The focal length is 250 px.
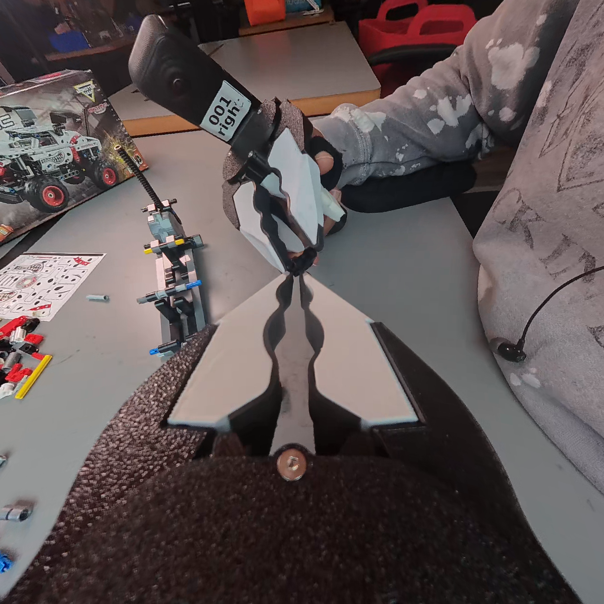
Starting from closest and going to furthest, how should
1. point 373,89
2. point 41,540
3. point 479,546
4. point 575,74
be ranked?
point 479,546
point 41,540
point 575,74
point 373,89

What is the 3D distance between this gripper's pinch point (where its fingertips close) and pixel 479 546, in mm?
127

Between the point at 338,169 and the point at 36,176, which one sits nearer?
the point at 338,169

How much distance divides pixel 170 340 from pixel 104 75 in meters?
3.205

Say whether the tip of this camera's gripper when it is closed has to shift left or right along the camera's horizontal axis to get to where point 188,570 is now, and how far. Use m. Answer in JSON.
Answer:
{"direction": "left", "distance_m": 0.017}

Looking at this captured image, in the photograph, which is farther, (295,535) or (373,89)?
(373,89)

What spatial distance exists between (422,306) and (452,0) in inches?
140.34

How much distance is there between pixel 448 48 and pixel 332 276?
0.797 metres

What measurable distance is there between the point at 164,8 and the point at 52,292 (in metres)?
4.545

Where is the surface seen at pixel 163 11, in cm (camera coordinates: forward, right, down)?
(295.4, -161.2, -339.0)

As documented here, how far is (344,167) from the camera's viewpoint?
294 mm

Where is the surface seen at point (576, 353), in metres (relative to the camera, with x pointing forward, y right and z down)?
(0.151, 0.164, 0.031)

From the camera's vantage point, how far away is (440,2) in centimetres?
225.5

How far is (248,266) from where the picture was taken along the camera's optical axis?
0.288m

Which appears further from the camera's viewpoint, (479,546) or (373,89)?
(373,89)

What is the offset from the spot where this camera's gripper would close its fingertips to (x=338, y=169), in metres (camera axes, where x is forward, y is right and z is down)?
(0.042, 0.028, -0.087)

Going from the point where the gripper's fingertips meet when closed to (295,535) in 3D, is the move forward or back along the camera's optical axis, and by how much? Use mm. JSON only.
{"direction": "back", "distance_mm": 110}

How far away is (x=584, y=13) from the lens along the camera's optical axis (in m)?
0.177

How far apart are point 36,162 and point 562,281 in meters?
0.615

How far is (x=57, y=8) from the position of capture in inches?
77.47

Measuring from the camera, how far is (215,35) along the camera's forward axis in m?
2.595

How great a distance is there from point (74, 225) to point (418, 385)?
20.16 inches

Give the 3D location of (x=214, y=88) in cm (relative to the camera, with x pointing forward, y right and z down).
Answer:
(19.1, -6.6, -16.1)

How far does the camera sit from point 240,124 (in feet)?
0.738

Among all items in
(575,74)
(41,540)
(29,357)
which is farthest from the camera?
(29,357)

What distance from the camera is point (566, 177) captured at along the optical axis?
0.172m

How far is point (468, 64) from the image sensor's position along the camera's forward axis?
26.9 cm
